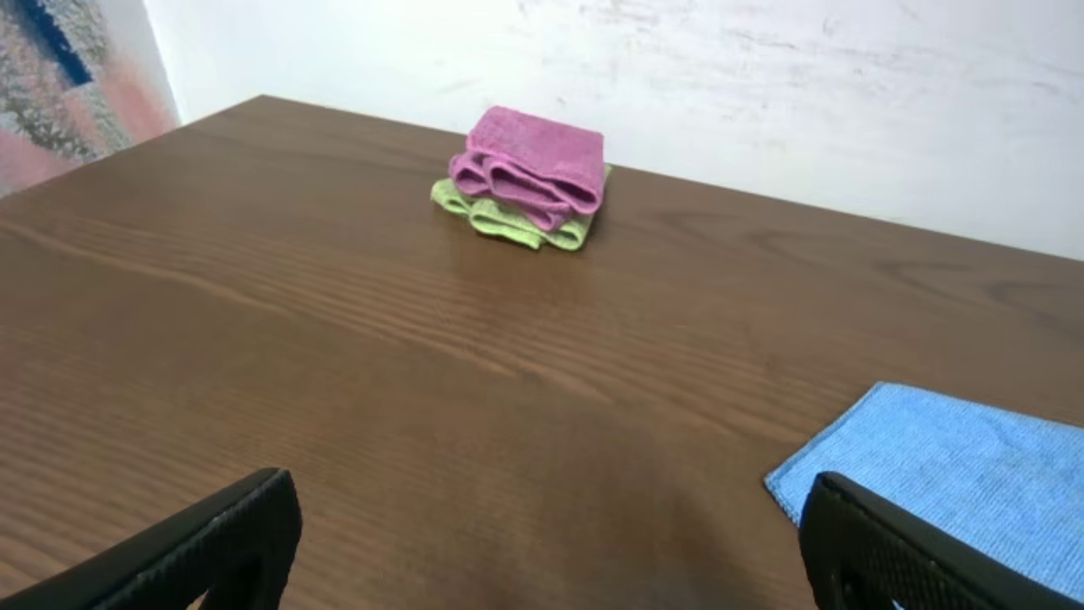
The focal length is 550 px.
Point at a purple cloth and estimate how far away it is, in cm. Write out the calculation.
Position in the image: (532, 163)
Opposite edges: (465, 153), (601, 189)
Size in the image = √((601 − 465)² + (189 − 153)²) = 141 px
True size ≈ 10.7 cm
Distance from the camera = focal length × true size / size in the image = 550 × 10.7 / 141 = 41.7 cm
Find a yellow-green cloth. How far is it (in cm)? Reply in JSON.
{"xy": [495, 219], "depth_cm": 44.2}
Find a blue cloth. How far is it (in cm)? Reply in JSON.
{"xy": [976, 465], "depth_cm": 31.2}
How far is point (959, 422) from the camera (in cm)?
33.6
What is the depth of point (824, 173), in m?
0.59
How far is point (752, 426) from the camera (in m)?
0.32
